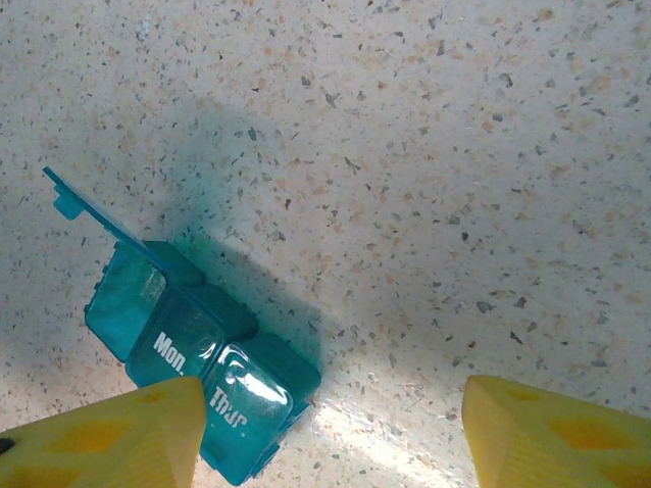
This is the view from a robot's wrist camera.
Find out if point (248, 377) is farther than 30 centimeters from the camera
No
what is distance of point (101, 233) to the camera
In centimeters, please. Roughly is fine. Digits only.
17
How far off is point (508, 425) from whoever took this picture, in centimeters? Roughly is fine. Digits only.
7
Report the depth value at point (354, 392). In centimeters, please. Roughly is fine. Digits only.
13
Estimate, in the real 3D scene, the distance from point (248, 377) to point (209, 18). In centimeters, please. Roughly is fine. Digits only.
13
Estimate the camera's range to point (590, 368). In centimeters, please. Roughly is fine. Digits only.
11
